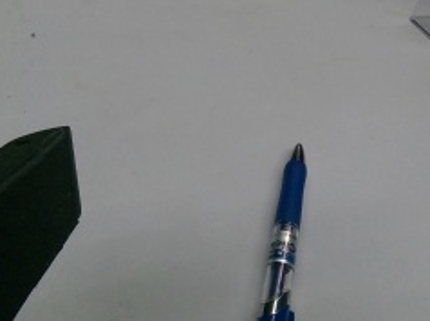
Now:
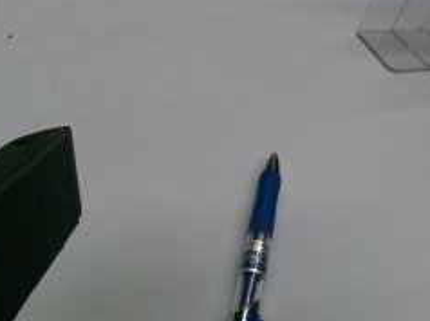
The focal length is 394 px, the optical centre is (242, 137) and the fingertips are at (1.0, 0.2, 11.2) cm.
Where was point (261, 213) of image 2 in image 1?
[287, 204]
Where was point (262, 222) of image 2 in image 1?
[289, 213]
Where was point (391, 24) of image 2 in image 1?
out of view
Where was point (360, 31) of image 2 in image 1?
[414, 17]
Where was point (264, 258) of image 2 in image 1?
[292, 249]
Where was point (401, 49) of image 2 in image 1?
out of view
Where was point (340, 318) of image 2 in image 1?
[372, 310]
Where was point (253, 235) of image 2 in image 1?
[280, 226]
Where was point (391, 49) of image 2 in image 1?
out of view
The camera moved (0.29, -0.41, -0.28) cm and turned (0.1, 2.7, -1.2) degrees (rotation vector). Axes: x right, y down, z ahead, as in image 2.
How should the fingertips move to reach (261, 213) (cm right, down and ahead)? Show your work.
Match in image 1: (287, 204)
Lens distortion: small
Without the rotation = (287, 204) rotated by (-0.1, -2.7, 1.2) degrees = (267, 205)
Shift in y = 205 - 213 = -8 px, too small to triangulate
Depth ≈ 18.9 cm
Right of the camera = (x - centre x) * depth / focal length = (261 - 242) * 18.9 / 394 = 0.9 cm
Down from the camera = (y - centre y) * depth / focal length = (213 - 137) * 18.9 / 394 = 3.6 cm
From the fingertips = (right, down, depth) - fingertips = (0.9, 3.6, 18.9) - (1.0, 0.2, 11.2) = (-0.1, 3.4, 7.7) cm
Would closing now pinch that exact spot? no
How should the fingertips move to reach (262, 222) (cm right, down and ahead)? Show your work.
Match in image 1: (289, 213)
Lens distortion: small
Without the rotation = (289, 213) rotated by (-0.1, -2.7, 1.2) degrees = (269, 214)
Shift in y = 214 - 222 = -8 px, too small to triangulate
Depth ≈ 18.5 cm
Right of the camera = (x - centre x) * depth / focal length = (262 - 242) * 18.5 / 394 = 0.9 cm
Down from the camera = (y - centre y) * depth / focal length = (222 - 137) * 18.5 / 394 = 4.0 cm
From the fingertips = (right, down, depth) - fingertips = (0.9, 4.0, 18.5) - (1.0, 0.2, 11.2) = (-0.1, 3.8, 7.3) cm
Would closing now pinch that exact spot? no
